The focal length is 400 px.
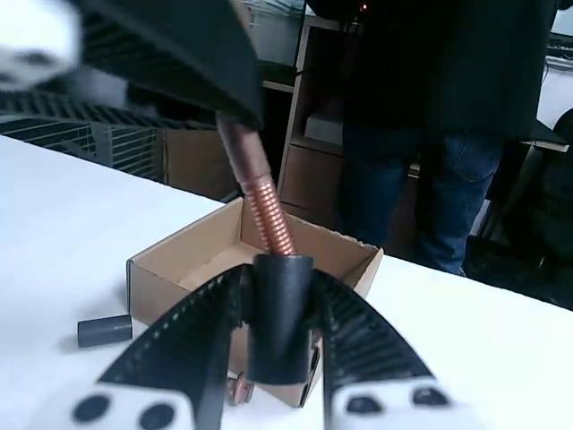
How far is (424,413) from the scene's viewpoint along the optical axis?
73mm

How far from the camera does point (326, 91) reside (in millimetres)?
1095

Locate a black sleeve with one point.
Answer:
(279, 314)

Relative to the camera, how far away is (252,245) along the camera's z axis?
425mm

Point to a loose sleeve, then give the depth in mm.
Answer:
(106,329), 278 mm

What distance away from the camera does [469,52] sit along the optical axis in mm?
684

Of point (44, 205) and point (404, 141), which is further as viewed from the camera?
point (404, 141)

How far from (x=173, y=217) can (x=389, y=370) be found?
0.421m

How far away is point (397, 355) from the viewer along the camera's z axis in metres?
0.091

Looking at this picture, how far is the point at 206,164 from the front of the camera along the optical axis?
1.260 meters

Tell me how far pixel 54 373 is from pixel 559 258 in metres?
1.542

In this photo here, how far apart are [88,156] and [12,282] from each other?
0.822 m

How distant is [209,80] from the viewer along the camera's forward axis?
0.086 m

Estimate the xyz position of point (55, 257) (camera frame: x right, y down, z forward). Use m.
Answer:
(-0.217, 0.038, 0.365)

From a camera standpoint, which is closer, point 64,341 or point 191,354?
point 191,354

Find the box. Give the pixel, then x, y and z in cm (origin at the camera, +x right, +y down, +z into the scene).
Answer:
(171, 269), at (-10.2, 4.4, 33.3)

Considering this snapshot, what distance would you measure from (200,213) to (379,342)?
16.56 inches

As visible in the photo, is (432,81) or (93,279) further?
(432,81)

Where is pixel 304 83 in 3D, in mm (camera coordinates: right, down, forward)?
(23, -326, 1002)

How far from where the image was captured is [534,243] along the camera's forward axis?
55.35 inches
